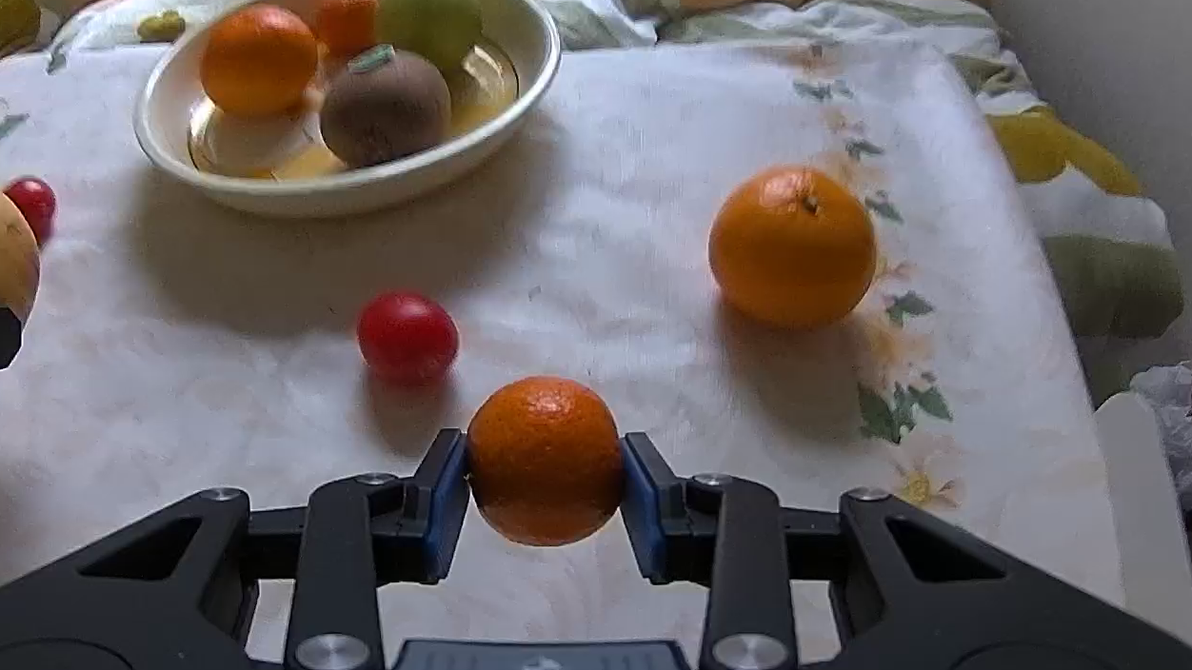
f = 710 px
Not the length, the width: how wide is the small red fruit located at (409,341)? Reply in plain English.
3.1 centimetres or so.

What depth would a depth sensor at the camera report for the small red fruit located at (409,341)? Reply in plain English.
Roughly 20.6 centimetres.

